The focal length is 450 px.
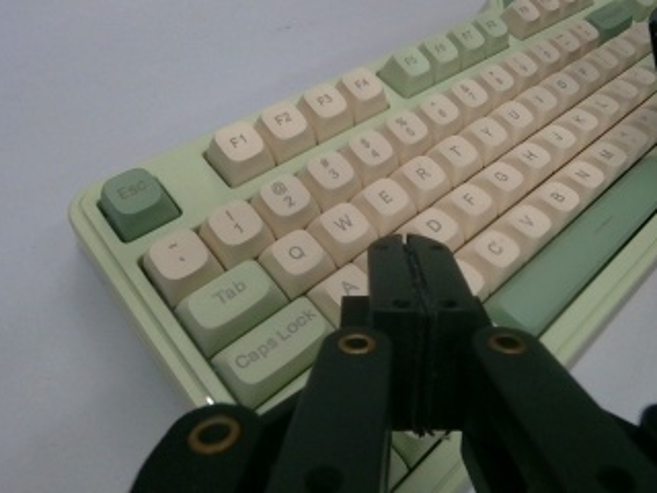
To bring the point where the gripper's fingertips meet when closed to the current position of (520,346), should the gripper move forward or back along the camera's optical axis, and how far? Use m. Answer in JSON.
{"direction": "back", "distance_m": 0.047}

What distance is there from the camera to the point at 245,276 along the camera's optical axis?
0.132m

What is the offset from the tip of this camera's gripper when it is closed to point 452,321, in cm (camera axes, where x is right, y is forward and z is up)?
(0.3, -4.0, -0.5)

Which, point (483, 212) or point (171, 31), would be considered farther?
point (171, 31)

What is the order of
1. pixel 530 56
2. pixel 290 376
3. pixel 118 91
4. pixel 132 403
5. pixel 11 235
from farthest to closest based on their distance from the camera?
pixel 118 91 > pixel 530 56 > pixel 11 235 > pixel 132 403 > pixel 290 376

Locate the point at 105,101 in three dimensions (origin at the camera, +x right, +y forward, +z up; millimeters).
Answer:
(-108, 224, 71)

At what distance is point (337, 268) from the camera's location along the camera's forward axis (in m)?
0.143

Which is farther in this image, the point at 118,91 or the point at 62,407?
the point at 118,91

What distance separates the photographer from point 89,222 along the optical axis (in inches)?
5.68

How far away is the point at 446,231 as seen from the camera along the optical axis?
5.78 inches

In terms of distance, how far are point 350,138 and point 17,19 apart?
0.221m

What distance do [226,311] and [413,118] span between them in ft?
0.337

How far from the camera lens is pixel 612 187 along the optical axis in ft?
0.552

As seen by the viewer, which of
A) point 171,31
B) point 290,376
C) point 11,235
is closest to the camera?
point 290,376

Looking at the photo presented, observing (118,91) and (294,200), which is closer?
(294,200)

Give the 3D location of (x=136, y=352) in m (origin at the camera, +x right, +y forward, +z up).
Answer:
(-0.063, 0.151, -0.035)

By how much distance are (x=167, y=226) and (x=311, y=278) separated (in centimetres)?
4.9

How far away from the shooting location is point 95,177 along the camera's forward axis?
0.640ft

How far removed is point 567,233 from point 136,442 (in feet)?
0.508

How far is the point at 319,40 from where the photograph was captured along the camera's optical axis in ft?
0.865

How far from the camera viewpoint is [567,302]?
139mm

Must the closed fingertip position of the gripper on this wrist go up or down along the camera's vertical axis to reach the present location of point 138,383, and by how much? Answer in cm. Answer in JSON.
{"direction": "down", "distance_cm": 3.6}

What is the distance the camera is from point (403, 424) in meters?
0.076

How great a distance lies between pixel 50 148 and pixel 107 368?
112 mm

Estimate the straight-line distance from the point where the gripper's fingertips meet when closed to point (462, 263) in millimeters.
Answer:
38

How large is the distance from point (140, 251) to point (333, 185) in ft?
0.210

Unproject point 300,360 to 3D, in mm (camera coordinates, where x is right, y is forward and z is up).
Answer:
(-7, 121, -31)
